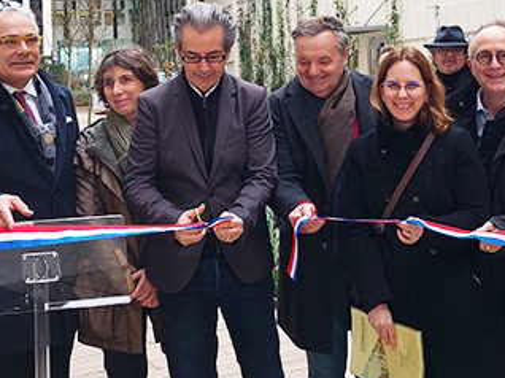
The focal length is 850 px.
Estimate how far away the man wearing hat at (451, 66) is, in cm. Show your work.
Opposite edges: (439, 27), (465, 86)
Actual size ≈ 33.9 cm
Apparent size = √((465 - 439)² + (86 - 27)²) = 64 px
Depth = focal length × actual size / apparent size = 850 × 33.9 / 64 = 450.2 cm
